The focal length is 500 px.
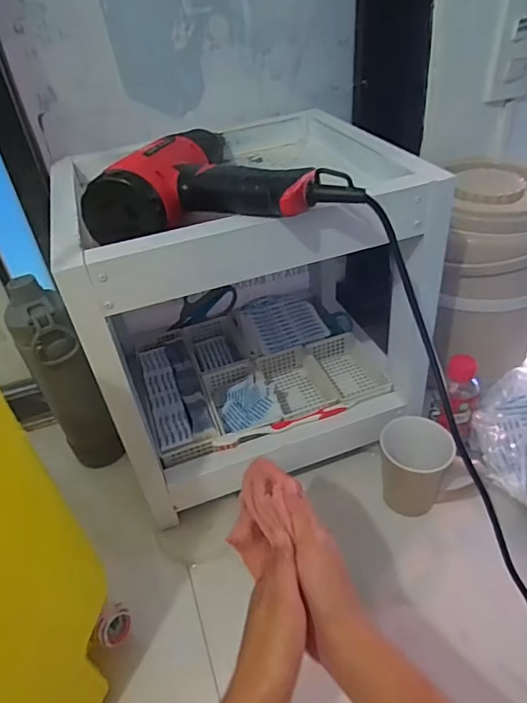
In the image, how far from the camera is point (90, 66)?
1.919 ft

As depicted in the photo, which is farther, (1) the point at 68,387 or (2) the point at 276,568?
(1) the point at 68,387

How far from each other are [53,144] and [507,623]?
0.745 m

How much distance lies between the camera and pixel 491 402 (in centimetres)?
66.0

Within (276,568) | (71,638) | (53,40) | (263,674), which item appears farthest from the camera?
(53,40)

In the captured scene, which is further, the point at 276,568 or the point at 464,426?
the point at 464,426

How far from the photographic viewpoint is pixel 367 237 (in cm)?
44.3

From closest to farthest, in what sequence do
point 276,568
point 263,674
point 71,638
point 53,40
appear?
point 263,674
point 276,568
point 71,638
point 53,40

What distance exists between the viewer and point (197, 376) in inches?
26.57

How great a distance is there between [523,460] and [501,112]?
479 mm

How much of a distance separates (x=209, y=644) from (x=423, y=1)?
2.540 feet

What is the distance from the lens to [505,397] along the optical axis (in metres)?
0.655

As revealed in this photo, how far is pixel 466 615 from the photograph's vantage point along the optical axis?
50.5 cm

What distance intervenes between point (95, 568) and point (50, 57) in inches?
21.67

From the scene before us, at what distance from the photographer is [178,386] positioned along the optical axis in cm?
66.4

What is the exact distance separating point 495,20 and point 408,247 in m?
0.367

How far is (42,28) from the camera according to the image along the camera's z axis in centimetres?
55.0

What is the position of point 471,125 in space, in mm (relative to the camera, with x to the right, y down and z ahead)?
(293, -318, 701)

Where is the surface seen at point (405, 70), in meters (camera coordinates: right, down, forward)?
(0.187, -0.370, 0.657)

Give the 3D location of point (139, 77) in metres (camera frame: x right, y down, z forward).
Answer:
(-0.152, -0.336, 0.610)

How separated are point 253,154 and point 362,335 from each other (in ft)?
0.965

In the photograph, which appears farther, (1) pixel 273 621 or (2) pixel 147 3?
(2) pixel 147 3

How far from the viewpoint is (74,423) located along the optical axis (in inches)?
25.85
